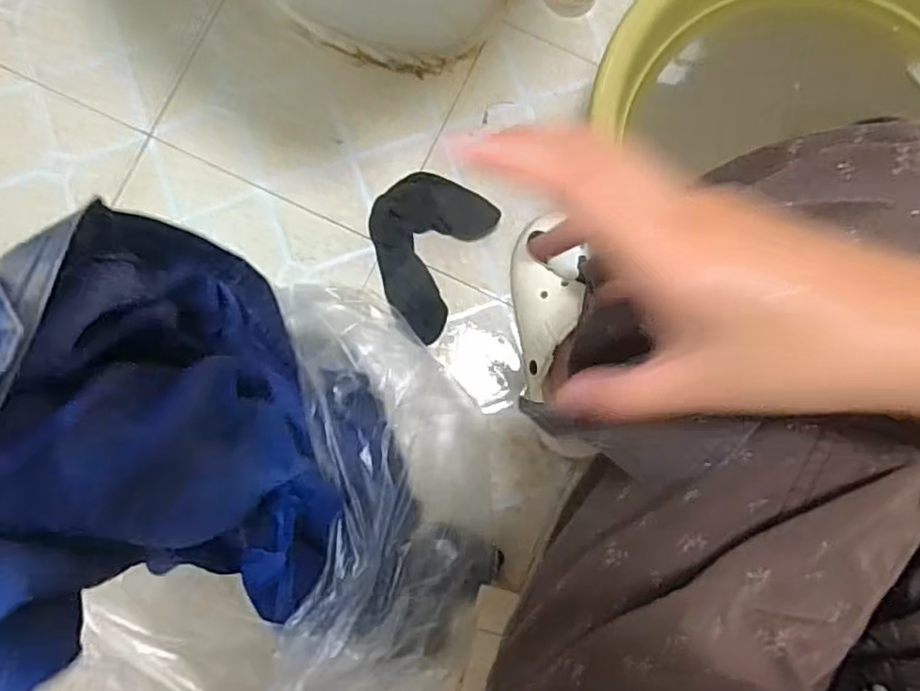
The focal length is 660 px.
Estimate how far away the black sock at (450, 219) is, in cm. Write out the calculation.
Edges: (481, 194), (411, 331)
Real size ≈ 17.0 cm
Size in pixels = sqrt((481 - 411)^2 + (331 - 194)^2) = 154 px
Depth = focal length * real size / size in pixels = 660 * 17.0 / 154 = 72.9 cm
